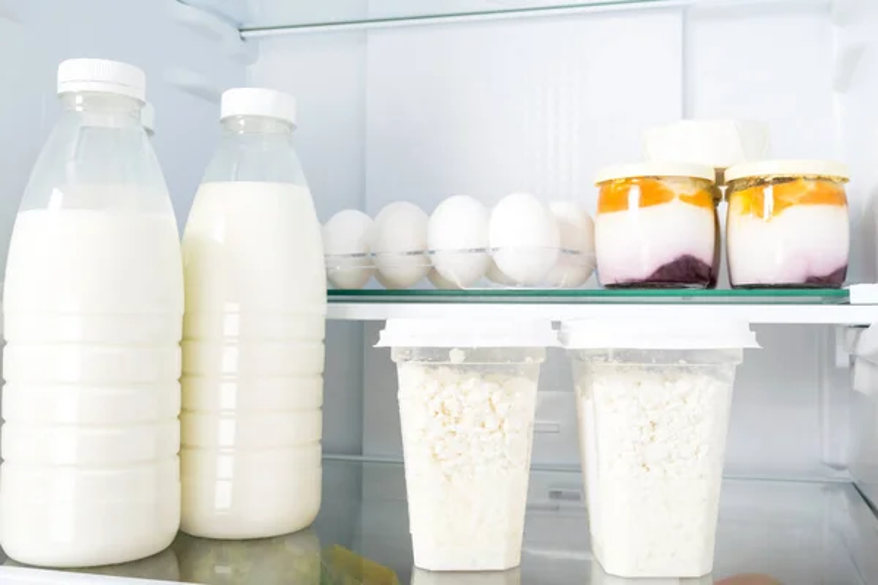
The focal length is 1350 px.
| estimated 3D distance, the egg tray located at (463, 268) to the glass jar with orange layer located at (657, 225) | 0.130 m |
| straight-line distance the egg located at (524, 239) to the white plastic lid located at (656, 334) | 0.146 m |
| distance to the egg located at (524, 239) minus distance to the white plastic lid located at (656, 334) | 0.119 m |
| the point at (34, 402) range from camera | 0.735 m |
